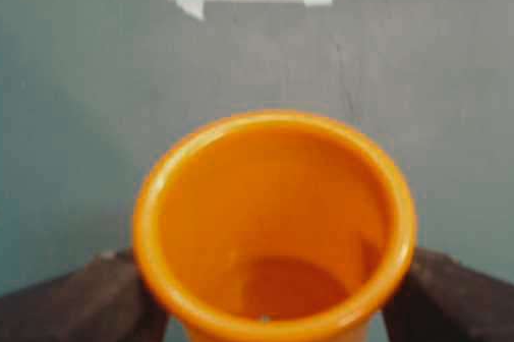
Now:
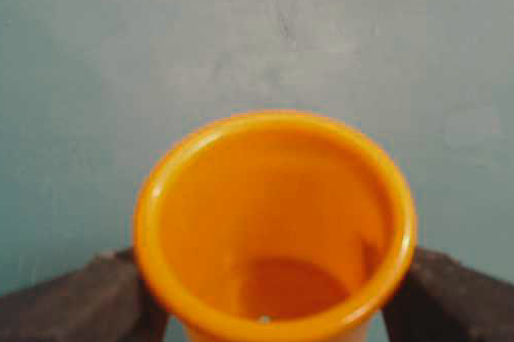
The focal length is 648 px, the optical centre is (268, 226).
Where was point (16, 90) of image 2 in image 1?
[17, 158]
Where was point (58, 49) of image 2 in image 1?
[70, 106]
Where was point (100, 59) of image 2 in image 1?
[120, 122]
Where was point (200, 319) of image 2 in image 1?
moved
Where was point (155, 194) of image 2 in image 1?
moved
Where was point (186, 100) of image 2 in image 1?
hidden
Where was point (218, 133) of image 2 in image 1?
moved
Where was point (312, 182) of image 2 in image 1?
moved
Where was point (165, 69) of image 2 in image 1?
hidden
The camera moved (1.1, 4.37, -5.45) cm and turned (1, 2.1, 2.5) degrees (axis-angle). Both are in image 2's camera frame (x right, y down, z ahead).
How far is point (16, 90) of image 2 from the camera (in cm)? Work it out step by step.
Match in image 1: (17, 158)
Lens distortion: small
With the camera's turn undone = (17, 158) rotated by (-1, -2.1, -2.5) degrees = (-13, 180)
Parallax in y = 180 − 90 = 90 px
Pixels from centre = 180 − 226 = -46 px
Depth = (focal length × move down − pixels from centre × move ahead) ÷ parallax = (648 × 4.37 − (-46) × (-5.45)) ÷ 90 = (2831.76 − 250.7) ÷ 90 = 2581.06 ÷ 90 = 28.7 cm
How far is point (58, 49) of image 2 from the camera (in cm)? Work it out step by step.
Match in image 1: (70, 106)
Lens distortion: small
With the camera's turn undone = (70, 106) rotated by (-1, -2.1, -2.5) degrees = (39, 126)
Parallax in y = 126 − 49 = 77 px
Pixels from centre = 126 − 226 = -100 px
Depth = (focal length × move down − pixels from centre × move ahead) ÷ parallax = (648 × 4.37 − (-100) × (-5.45)) ÷ 77 = (2831.76 − 545) ÷ 77 = 2286.76 ÷ 77 = 29.7 cm
